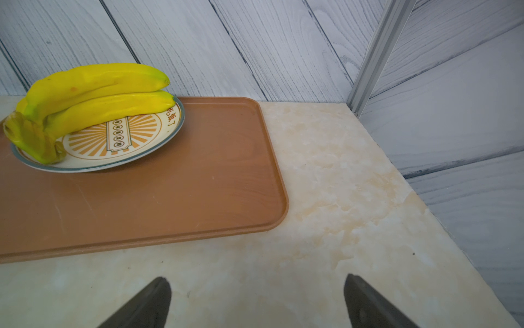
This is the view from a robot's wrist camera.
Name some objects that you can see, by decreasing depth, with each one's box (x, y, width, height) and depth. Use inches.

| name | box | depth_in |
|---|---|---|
| yellow banana | [44, 91, 131, 49] | 9.6 |
| round patterned plate | [11, 97, 174, 76] | 9.5 |
| brown tray | [0, 97, 288, 166] | 9.4 |
| yellow banana | [17, 63, 152, 62] | 8.8 |

